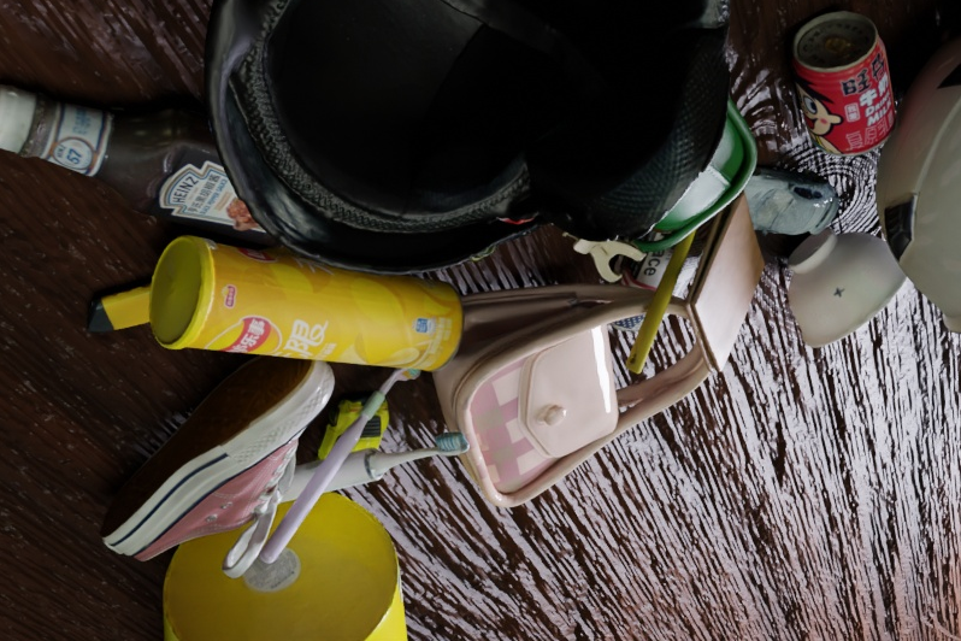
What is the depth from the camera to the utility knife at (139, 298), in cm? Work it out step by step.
Edge pixels: (87, 330), (286, 251)
Real size across the line of sight ≈ 14.7 cm
Size in pixels = sqrt((286 - 87)^2 + (330 - 251)^2) = 214 px
Focal length ≈ 1110 px
Distance = focal length * real size / size in pixels = 1110 * 14.7 / 214 = 76.2 cm
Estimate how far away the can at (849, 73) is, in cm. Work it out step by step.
Edge pixels: (829, 12), (858, 154)
Real size across the line of sight ≈ 10.7 cm
Size in pixels = sqrt((858 - 829)^2 + (154 - 12)^2) = 145 px
Distance = focal length * real size / size in pixels = 1110 * 10.7 / 145 = 81.9 cm
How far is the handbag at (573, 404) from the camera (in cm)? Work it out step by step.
Edge pixels: (481, 493), (701, 346)
Real size across the line of sight ≈ 21.6 cm
Size in pixels = sqrt((701 - 481)^2 + (493 - 346)^2) = 265 px
Distance = focal length * real size / size in pixels = 1110 * 21.6 / 265 = 90.5 cm
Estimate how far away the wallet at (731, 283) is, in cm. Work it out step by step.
Edge pixels: (743, 195), (718, 370)
Real size across the line of sight ≈ 13.8 cm
Size in pixels = sqrt((743 - 718)^2 + (370 - 195)^2) = 177 px
Distance = focal length * real size / size in pixels = 1110 * 13.8 / 177 = 86.5 cm
